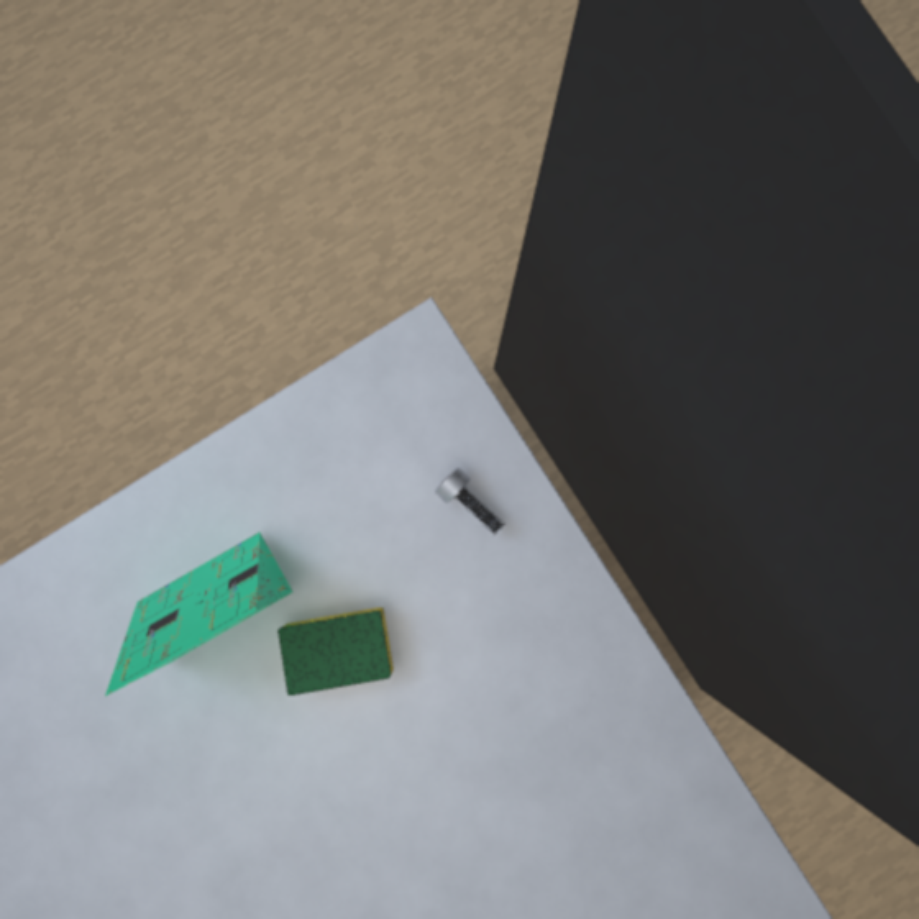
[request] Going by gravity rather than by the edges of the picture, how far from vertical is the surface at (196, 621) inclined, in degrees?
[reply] 27
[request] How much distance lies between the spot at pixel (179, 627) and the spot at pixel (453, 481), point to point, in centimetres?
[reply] 30.3
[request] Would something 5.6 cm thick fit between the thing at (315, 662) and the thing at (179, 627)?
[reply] No.
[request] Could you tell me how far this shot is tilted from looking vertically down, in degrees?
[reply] 4
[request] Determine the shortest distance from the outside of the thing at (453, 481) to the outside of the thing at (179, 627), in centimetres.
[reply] 18.8
